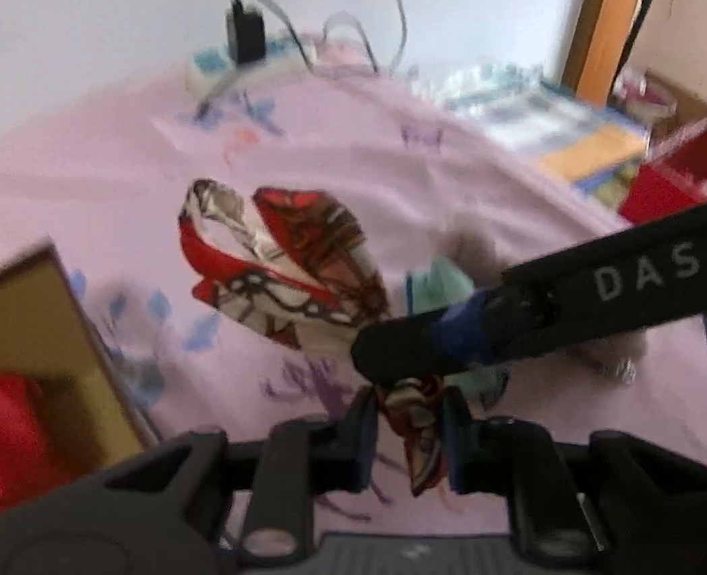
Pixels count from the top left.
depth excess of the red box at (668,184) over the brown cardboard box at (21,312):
24.6 cm
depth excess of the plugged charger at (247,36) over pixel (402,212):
10.1 cm
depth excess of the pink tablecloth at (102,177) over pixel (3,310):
21.8 cm
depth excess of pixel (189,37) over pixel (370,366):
48.3 cm
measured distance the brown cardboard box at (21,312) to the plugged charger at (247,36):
41.5 cm
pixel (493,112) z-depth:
75.3 cm
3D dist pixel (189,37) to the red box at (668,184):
64.2 cm
